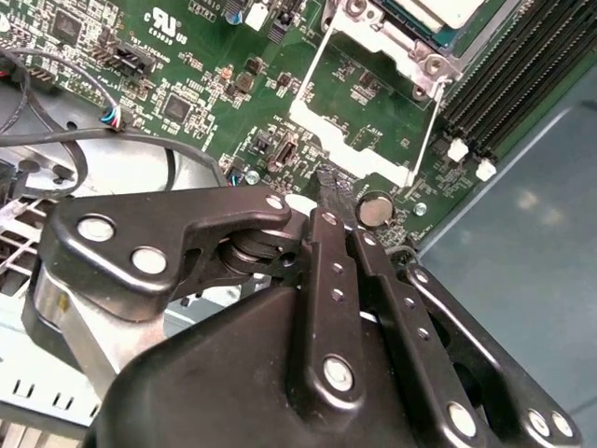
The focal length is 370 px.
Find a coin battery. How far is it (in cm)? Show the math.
Pixel: (375, 210)
Opposite edges: (370, 191), (378, 227)
Span in pixels = sqrt((378 - 370)^2 + (227 - 191)^2) = 37 px
Actual span: about 2.3 cm
Distance from the camera = focal length * actual span / span in pixels = 370 * 2.3 / 37 = 23.0 cm
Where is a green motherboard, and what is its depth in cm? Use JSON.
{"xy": [187, 56], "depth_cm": 17.6}
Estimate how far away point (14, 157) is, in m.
0.215
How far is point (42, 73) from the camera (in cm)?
17.8
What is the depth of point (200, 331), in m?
0.065
